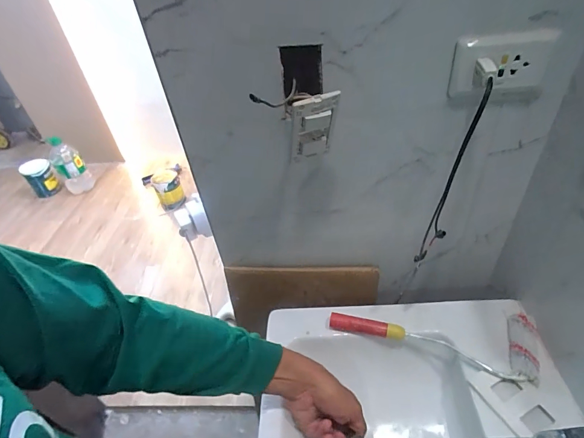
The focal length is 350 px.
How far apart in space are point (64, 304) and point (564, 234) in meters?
0.600

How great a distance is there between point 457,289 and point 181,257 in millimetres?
1769

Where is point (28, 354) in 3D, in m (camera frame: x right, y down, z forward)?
(-0.206, 0.106, 0.274)

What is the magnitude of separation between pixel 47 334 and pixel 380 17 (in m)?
0.477

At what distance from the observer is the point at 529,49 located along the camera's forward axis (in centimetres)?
42.1

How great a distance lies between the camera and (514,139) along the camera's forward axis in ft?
1.667

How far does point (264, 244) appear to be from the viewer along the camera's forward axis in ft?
2.204

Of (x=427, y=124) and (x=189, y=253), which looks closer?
(x=427, y=124)

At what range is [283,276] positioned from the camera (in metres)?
0.688

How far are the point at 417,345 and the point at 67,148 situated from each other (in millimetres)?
2506

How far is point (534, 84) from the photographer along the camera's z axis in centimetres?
45.2

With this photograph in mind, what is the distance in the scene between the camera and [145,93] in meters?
1.522

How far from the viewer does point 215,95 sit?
47.1cm

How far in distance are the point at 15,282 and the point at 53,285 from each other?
0.041 m

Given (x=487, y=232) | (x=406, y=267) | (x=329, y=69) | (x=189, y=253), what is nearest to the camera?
(x=329, y=69)

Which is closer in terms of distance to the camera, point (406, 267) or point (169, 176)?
point (406, 267)

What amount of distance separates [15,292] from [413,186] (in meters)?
0.532

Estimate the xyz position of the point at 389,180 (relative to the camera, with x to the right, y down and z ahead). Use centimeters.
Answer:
(15.9, -6.2, 57.2)

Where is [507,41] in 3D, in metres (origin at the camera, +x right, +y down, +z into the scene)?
(0.256, -0.211, 0.418)

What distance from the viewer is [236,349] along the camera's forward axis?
0.445 m

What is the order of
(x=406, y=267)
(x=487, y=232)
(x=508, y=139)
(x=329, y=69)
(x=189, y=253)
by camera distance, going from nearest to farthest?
1. (x=329, y=69)
2. (x=508, y=139)
3. (x=487, y=232)
4. (x=406, y=267)
5. (x=189, y=253)

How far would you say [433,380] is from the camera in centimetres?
57.9

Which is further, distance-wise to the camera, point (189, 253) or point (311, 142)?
point (189, 253)
